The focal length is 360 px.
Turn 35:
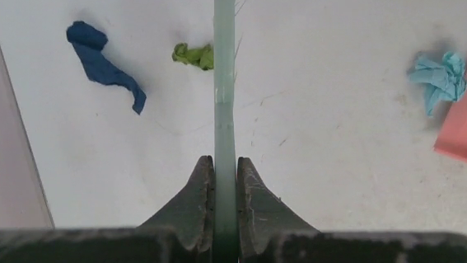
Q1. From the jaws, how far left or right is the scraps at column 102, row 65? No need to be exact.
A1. Left by 0.16 m

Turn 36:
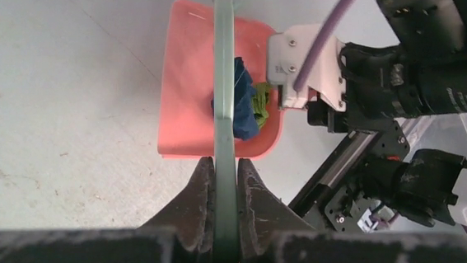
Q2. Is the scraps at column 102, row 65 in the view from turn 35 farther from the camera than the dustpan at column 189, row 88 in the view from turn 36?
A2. Yes

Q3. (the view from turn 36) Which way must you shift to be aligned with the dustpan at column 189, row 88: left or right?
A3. Left

